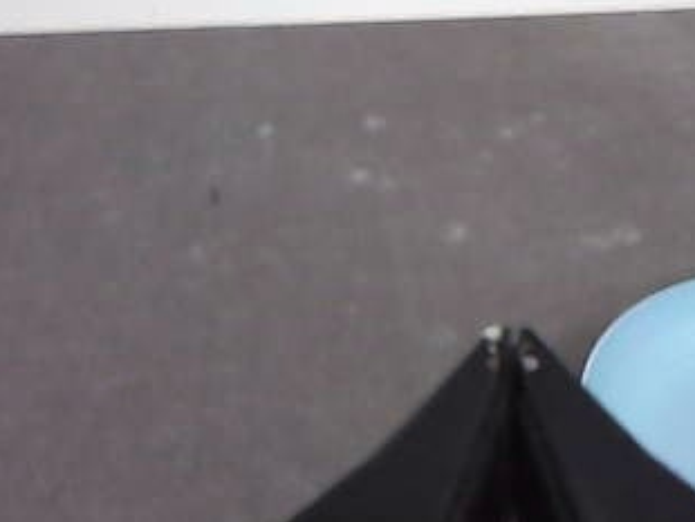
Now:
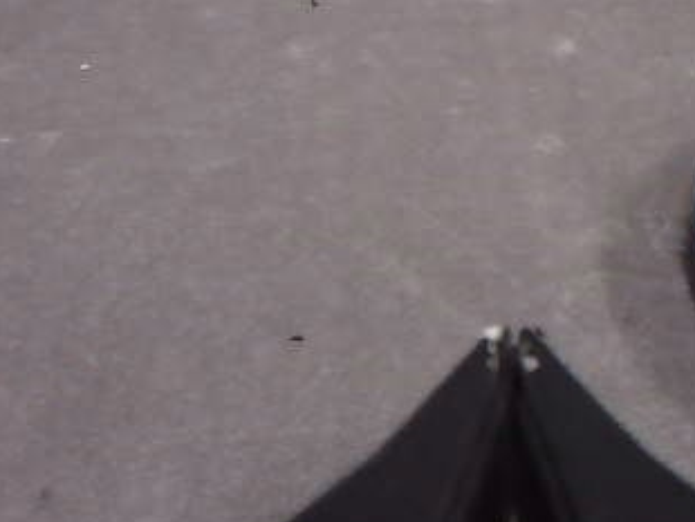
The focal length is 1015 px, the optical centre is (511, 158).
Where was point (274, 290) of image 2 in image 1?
[177, 515]
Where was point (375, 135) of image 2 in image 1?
[276, 339]
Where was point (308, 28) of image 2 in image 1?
[209, 227]
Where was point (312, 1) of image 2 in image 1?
[214, 198]
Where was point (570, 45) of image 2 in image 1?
[462, 232]
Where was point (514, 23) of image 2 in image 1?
[409, 210]
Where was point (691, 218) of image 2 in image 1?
hidden
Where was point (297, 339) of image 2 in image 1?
out of view
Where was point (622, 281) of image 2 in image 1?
hidden
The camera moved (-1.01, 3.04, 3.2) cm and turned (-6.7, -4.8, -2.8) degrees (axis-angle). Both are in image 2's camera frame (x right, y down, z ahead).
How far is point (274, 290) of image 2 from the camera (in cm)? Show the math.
Same point in image 1: (177, 515)
Lens distortion: small
With the camera's turn undone = (177, 515) rotated by (6.7, 4.8, 2.8) degrees = (265, 366)
Disparity in y = 366 − 290 = 76 px
Pixels from centre = 366 − 158 = 208 px
Depth = (focal length × move down − pixels from centre × move ahead) / disparity = (1015 × 3.04 − 208 × 3.2) / 76 = (3085.6 − 665.6) / 76 = 2420 / 76 = 31.8 cm
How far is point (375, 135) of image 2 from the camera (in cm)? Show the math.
Same point in image 1: (276, 339)
Lens distortion: small
With the camera's turn undone = (276, 339) rotated by (6.7, 4.8, 2.8) degrees = (361, 207)
Disparity in y = 207 − 135 = 72 px
Pixels from centre = 207 − 158 = 49 px
Depth = (focal length × move down − pixels from centre × move ahead) / disparity = (1015 × 3.04 − 49 × 3.2) / 72 = (3085.6 − 156.8) / 72 = 2928.8 / 72 = 40.7 cm
